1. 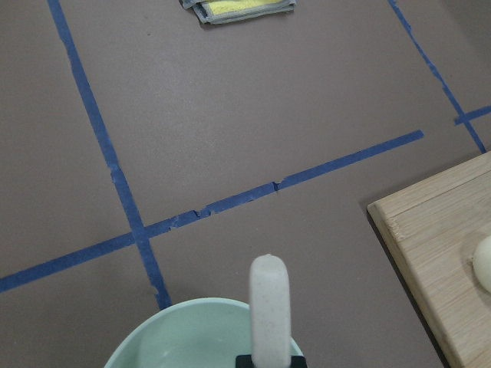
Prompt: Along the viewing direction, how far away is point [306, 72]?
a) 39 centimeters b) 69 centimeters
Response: a

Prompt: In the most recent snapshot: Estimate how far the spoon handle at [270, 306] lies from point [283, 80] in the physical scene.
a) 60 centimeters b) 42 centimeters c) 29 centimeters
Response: c

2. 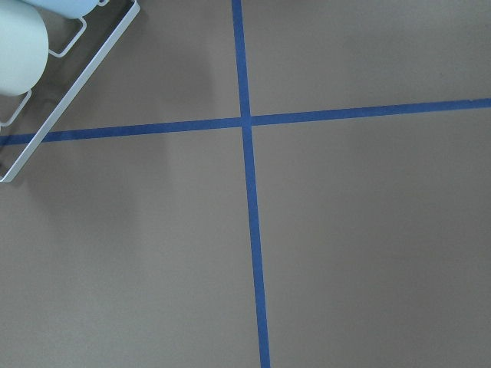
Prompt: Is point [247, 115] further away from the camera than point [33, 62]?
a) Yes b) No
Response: a

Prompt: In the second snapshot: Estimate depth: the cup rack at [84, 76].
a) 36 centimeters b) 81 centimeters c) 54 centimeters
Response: a

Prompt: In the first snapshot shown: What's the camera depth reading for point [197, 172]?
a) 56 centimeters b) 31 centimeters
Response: b

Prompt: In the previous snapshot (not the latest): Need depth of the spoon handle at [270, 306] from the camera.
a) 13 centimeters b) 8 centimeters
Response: a

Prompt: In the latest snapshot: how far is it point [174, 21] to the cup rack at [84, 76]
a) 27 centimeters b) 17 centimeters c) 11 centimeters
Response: c

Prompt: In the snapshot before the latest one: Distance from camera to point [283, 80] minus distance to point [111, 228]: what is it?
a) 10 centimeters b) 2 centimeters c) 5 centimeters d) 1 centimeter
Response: a

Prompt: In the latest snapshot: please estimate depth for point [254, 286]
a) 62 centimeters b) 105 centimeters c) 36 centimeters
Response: c

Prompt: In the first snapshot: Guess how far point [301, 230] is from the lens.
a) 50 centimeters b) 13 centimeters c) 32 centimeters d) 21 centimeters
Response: c

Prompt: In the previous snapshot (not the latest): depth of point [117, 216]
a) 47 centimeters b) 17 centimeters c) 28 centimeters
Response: c

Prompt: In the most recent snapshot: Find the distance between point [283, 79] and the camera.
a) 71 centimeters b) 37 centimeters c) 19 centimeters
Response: b

